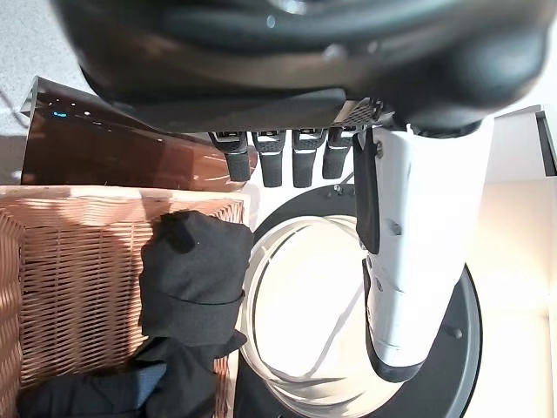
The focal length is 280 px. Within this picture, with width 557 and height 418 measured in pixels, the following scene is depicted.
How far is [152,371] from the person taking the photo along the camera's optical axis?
0.963ft

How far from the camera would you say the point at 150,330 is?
11.51 inches

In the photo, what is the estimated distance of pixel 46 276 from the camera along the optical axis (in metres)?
0.252

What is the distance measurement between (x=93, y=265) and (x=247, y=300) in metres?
0.208

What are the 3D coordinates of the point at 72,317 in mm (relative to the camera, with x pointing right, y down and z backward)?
(-204, 108, -270)

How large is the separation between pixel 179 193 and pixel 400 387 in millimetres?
294

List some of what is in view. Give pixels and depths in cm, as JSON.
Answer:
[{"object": "door", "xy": [305, 296], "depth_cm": 44.9}, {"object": "clothes", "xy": [196, 270], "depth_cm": 28.2}]

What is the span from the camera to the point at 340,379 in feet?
0.934

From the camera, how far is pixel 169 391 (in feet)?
0.961

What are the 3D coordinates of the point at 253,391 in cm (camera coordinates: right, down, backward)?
(-4.0, 23.8, -35.8)

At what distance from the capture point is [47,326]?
25.6 centimetres

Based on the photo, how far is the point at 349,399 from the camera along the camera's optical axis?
284mm

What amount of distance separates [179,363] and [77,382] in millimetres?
89

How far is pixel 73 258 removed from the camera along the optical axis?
0.870ft

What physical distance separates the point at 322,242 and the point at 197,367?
0.248 meters
